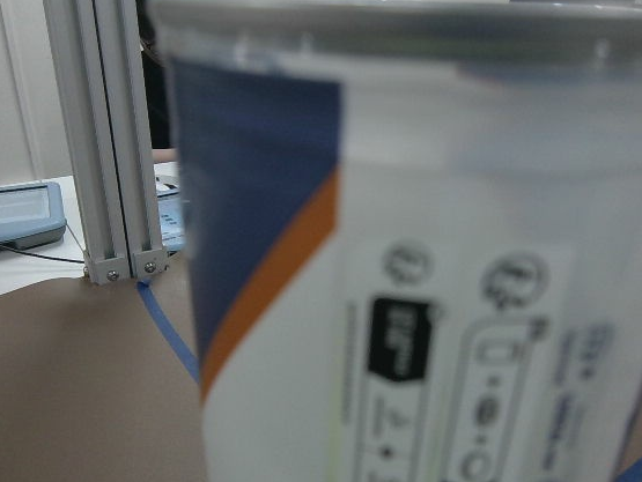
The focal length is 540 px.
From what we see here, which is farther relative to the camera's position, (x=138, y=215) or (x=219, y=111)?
(x=138, y=215)

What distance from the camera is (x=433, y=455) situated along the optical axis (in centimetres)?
13.8

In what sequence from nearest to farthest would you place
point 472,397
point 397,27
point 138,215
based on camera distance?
point 397,27 < point 472,397 < point 138,215

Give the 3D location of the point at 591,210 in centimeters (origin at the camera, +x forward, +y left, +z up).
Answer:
(13.7, -6.9, 0.8)

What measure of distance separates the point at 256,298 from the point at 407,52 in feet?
0.23

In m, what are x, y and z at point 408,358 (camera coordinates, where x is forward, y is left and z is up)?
(0.130, -0.021, -0.029)

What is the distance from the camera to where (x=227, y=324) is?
0.15 metres

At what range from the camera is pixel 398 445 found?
0.446 ft

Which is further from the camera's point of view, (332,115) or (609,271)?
(609,271)

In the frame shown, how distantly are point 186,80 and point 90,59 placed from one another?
31.6cm

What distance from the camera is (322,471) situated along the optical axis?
0.460 ft

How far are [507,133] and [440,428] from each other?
2.96 inches

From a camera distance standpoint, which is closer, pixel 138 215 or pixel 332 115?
pixel 332 115

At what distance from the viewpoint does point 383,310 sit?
4.95 inches

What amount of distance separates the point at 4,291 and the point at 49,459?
0.44 metres

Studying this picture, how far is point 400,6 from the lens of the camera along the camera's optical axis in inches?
4.55

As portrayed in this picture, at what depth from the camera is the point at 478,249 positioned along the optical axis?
125mm

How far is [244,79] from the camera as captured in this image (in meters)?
0.13

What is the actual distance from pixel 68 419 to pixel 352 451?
0.26 metres

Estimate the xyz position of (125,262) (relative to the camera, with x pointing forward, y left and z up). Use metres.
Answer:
(0.481, 0.174, -0.020)

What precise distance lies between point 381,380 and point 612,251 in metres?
0.08

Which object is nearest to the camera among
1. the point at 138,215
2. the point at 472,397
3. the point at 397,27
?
the point at 397,27

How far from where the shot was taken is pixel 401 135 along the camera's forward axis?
0.12 metres
